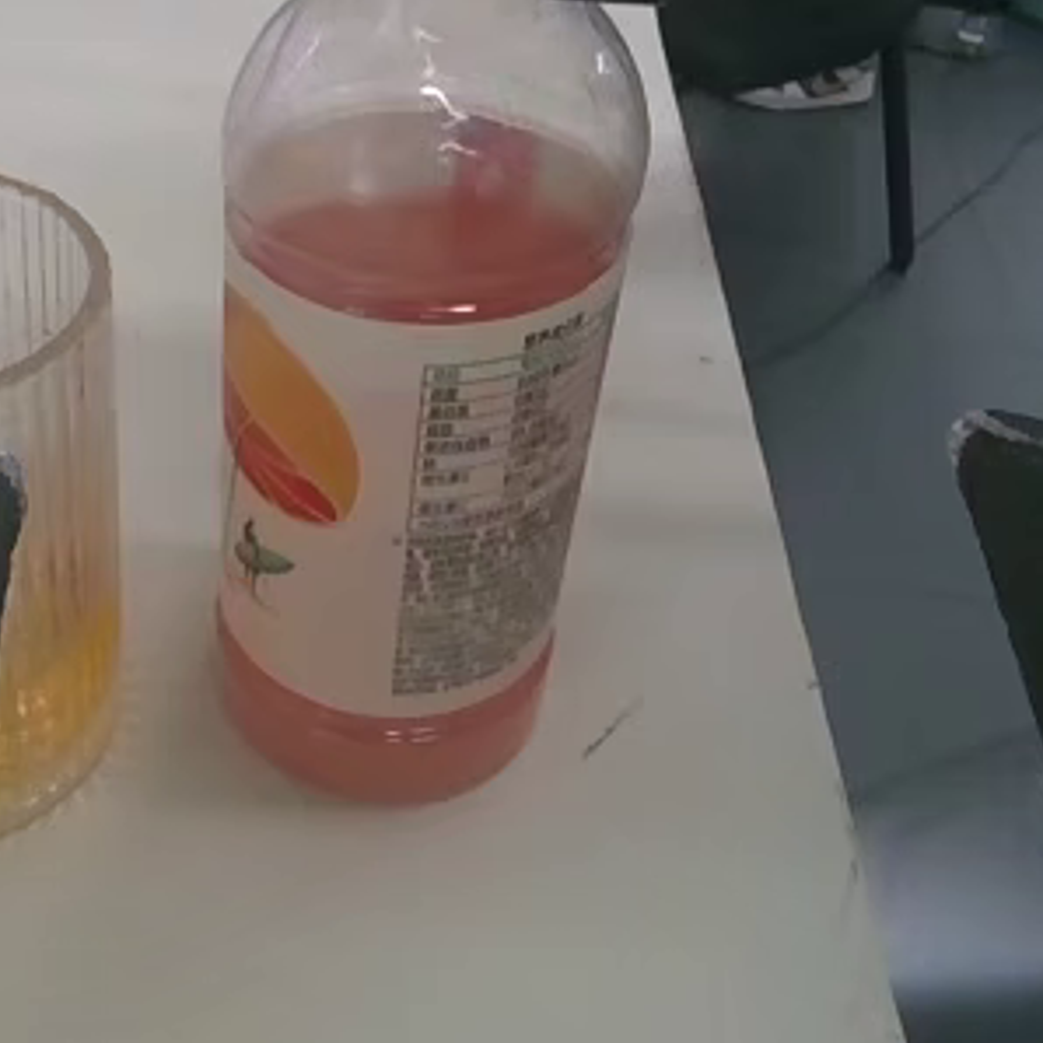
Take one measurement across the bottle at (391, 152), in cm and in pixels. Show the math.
True span ≈ 5.9 cm
Edges: (224, 145), (644, 163)
Apparent span = √((644 - 224)² + (163 - 145)²) = 420 px
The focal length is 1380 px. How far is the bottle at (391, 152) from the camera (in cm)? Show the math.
Depth = focal length × true span / apparent span = 1380 × 5.9 / 420 = 19.4 cm
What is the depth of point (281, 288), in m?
0.194
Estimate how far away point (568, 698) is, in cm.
26.2
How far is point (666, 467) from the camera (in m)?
0.320
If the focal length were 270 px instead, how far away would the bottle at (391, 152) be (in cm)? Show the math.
Depth = focal length × true span / apparent span = 270 × 5.9 / 420 = 3.8 cm
